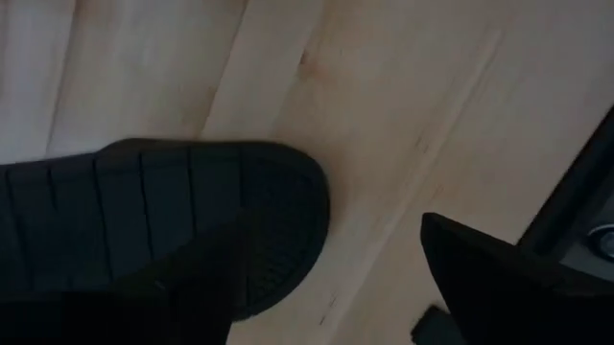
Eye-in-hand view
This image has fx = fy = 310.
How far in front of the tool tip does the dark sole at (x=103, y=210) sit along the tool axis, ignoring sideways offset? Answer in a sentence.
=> Along the tool axis, the dark sole at (x=103, y=210) sits beyond the tool tip by 5.0 centimeters.
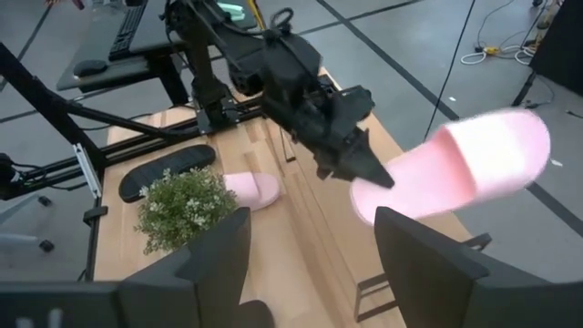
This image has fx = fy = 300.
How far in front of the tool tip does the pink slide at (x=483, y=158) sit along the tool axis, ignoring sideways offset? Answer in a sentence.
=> Along the tool axis, the pink slide at (x=483, y=158) sits beyond the tool tip by 22.9 centimeters.
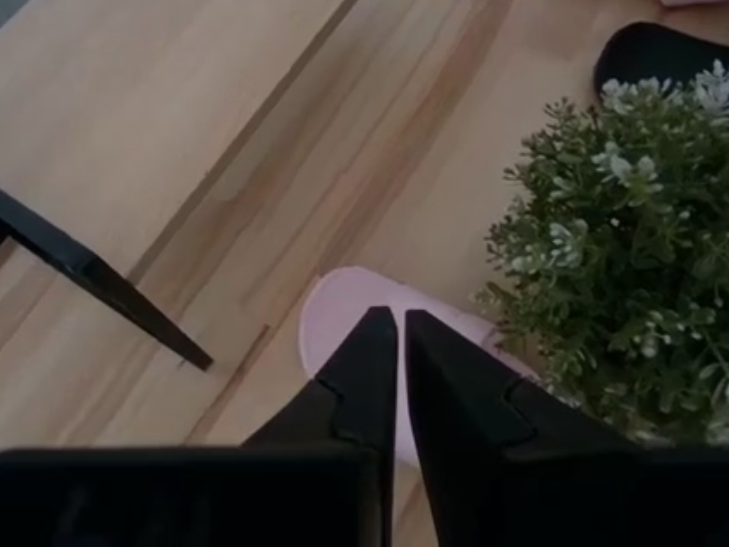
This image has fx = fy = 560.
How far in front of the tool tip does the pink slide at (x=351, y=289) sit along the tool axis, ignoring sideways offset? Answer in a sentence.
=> Along the tool axis, the pink slide at (x=351, y=289) sits beyond the tool tip by 25.9 centimeters.
